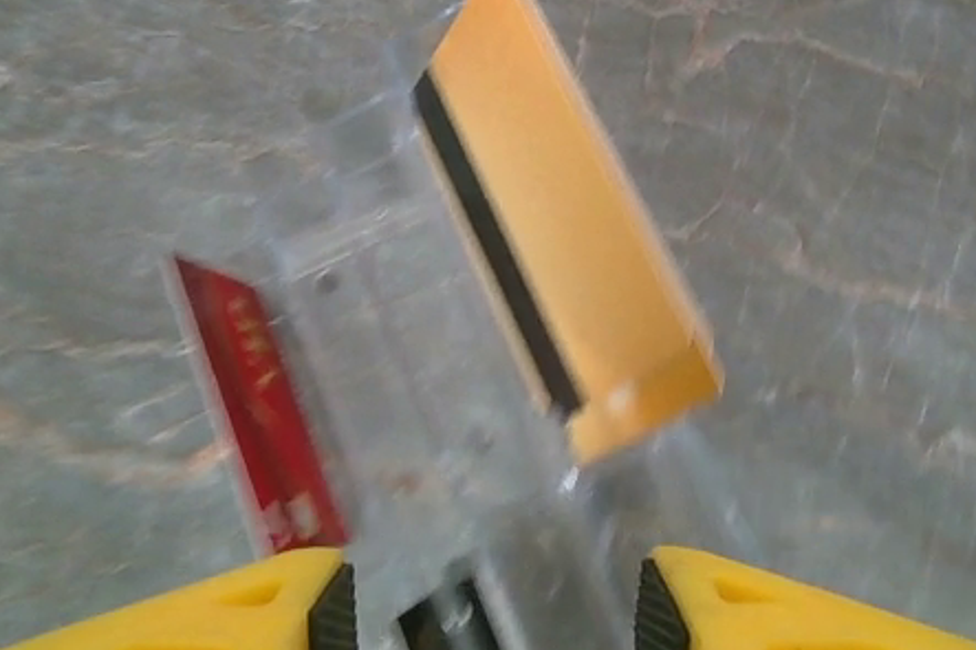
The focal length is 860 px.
[request] Is the tool tip left of the red credit card? Write 1 for yes and 0 for no.
[reply] 0
[request] How far is the red credit card beyond where the jaws currently end, along the gripper axis? (Unit: mm)
[reply] 140 mm
